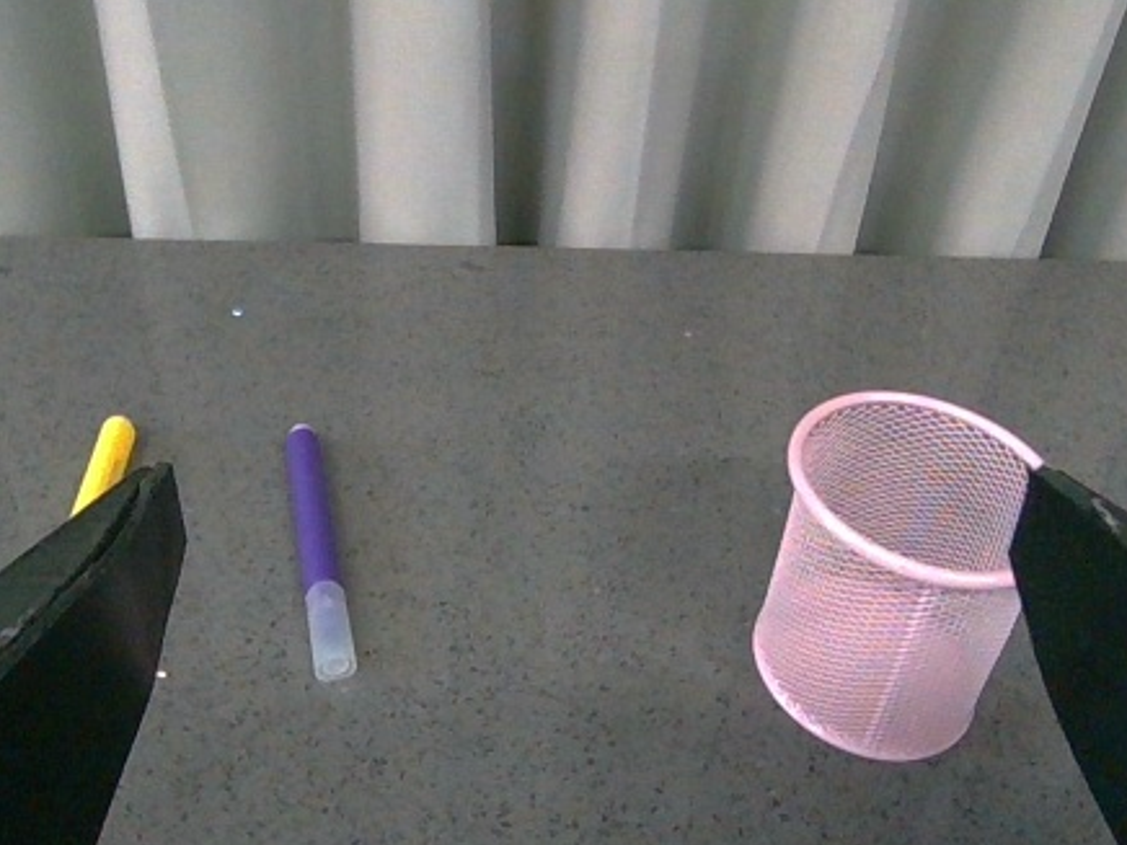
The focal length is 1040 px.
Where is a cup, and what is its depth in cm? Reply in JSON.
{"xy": [893, 605], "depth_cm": 31.7}
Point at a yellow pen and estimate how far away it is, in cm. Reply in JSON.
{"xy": [112, 450], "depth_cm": 46.4}
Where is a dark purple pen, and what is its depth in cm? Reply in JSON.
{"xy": [314, 515], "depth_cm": 43.4}
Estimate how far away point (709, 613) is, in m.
0.41
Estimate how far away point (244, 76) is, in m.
0.61
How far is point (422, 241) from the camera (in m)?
0.67
